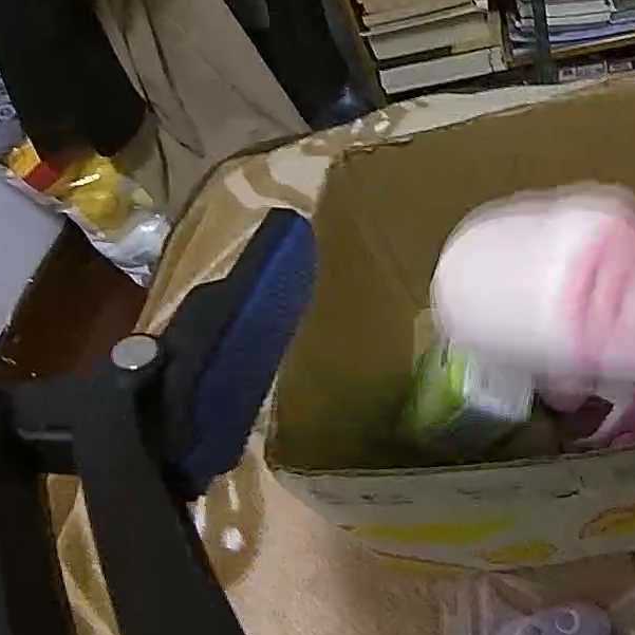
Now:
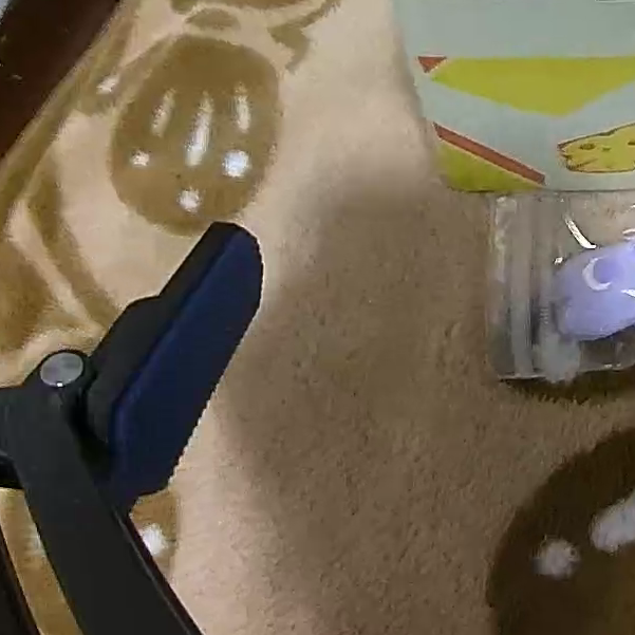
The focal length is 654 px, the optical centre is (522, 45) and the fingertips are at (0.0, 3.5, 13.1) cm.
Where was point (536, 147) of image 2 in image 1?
[457, 557]
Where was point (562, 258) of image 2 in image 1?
[497, 625]
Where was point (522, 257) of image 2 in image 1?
[465, 625]
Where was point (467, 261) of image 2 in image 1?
[423, 626]
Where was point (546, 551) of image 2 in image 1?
out of view
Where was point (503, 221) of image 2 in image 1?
[448, 598]
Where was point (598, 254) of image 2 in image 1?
[526, 621]
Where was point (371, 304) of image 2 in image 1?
out of view
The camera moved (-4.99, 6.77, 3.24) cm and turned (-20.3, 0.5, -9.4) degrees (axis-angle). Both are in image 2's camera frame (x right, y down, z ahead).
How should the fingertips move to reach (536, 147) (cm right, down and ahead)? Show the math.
In image 1: (457, 557)
Lens distortion: too large to triangulate
Depth ≈ 18.1 cm
Right of the camera = (x − centre x) × depth ÷ focal length = (536 − 522) × 18.1 ÷ 654 = 0.4 cm
Down from the camera = (y − centre y) × depth ÷ focal length = (147 − 45) × 18.1 ÷ 654 = 2.8 cm
From the fingertips = (right, down, depth) − fingertips = (0.4, 2.8, 18.1) − (0.0, 3.5, 13.1) = (0.4, -0.7, 5.0) cm
If I closed now, would that point be between the fingertips? no
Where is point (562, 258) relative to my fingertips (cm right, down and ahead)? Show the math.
In image 1: (497, 625)
Lens distortion: too large to triangulate
Depth ≈ 19.2 cm
Right of the camera ≈ 1.2 cm
Down from the camera ≈ 6.5 cm
From the fingertips = (right, down, depth) − fingertips = (1.2, 6.5, 19.2) − (0.0, 3.5, 13.1) = (1.2, 3.0, 6.1) cm
If I closed now, would that point be between the fingertips? no
